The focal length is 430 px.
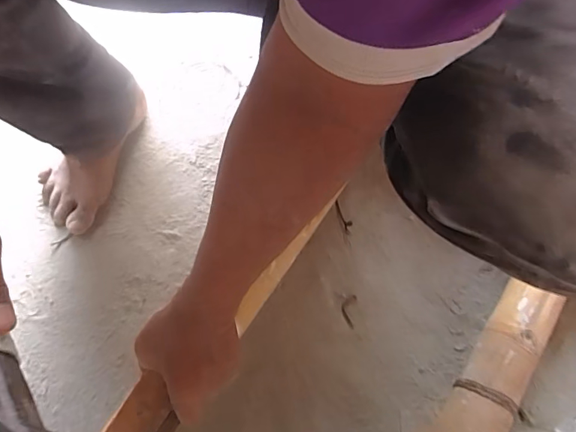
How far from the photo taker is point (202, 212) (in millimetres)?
581

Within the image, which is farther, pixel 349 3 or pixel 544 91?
pixel 544 91

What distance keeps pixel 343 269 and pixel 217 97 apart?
1.041 feet

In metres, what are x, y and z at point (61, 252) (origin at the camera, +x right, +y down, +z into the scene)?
(-0.297, 0.049, 0.526)

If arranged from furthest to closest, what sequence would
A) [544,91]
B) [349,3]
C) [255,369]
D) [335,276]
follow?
[335,276], [255,369], [544,91], [349,3]

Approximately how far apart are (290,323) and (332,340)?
0.181ft

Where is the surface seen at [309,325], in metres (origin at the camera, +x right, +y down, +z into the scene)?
(0.022, 0.135, 0.545)

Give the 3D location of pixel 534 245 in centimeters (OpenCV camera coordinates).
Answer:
(13.1, 1.6, 25.7)

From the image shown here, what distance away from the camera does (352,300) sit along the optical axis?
1.837 feet

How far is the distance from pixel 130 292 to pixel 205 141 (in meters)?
0.240

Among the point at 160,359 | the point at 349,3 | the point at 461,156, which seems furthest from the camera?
the point at 160,359

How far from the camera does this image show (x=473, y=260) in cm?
61.1

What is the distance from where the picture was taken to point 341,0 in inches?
6.82

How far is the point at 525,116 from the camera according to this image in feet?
0.824

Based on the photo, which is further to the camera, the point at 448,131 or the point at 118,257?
the point at 118,257

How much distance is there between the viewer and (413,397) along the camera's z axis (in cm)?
52.8

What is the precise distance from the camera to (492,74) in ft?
0.857

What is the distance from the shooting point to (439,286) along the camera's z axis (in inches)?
23.08

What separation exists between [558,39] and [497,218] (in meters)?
0.100

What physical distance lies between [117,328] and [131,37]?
45.1cm

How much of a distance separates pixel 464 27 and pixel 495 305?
0.468 metres

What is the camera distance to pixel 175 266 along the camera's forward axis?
545 mm

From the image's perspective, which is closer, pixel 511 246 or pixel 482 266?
pixel 511 246
